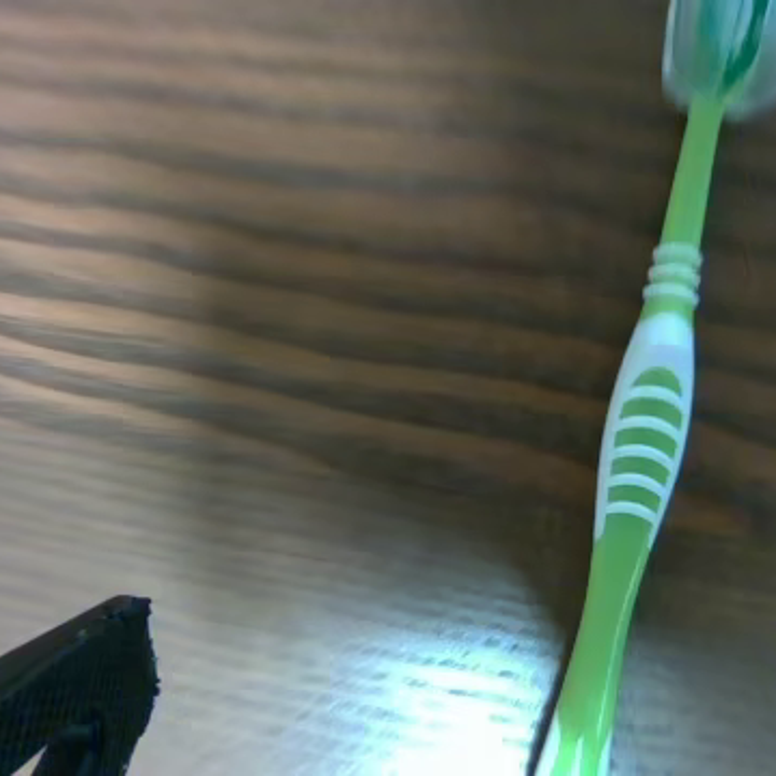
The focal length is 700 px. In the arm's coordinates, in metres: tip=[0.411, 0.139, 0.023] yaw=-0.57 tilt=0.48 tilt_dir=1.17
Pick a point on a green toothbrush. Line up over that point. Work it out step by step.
Green toothbrush: at (738, 39)
Where the gripper would land: (483, 572)
Gap right in the picture ≈ 0.042 m
Gap up in the picture ≈ 0.091 m
Picture right, in the arm's axes = (cos(yaw), sin(yaw)) = (cos(-0.57), sin(-0.57)) = (0.842, -0.540)
Picture up, in the arm's axes = (-sin(yaw), cos(yaw)) = (0.540, 0.842)
Move = gap right · picture right + gap up · picture up = 0.042 · (0.842, -0.540) + 0.091 · (0.540, 0.842) = (0.085, 0.054) m
Goal = tip + move = (0.411, 0.139) + (0.085, 0.054) = (0.496, 0.193) m
Length of the move = √(0.085² + 0.054²) = 0.101 m
Lined up before the move (within 0.02 m)? 0.101 ≥ 0.02, so no
